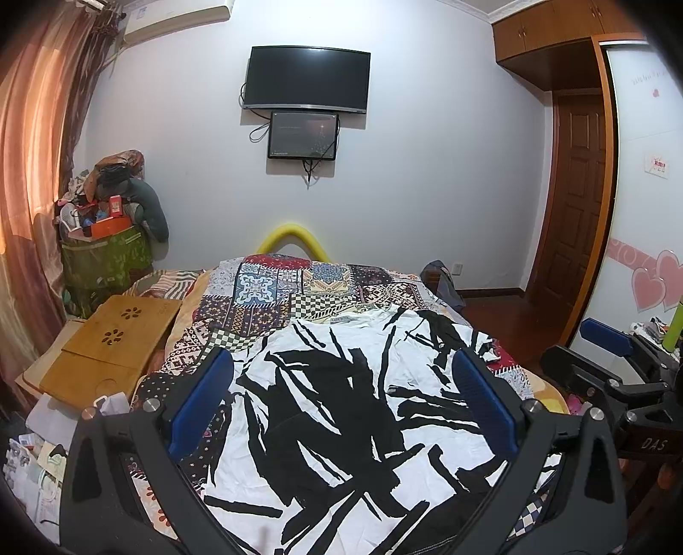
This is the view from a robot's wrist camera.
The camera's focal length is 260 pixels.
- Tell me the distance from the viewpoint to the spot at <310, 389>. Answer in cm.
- Approximately 40.2 centimetres
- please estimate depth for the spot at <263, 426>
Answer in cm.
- Approximately 32.8 centimetres
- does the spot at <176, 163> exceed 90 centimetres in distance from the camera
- Yes
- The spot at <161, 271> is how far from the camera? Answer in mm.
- Approximately 993 millimetres
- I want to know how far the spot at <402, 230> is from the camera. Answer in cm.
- Approximately 175.7 centimetres
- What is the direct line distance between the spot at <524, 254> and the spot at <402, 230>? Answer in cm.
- Approximately 135.9 centimetres
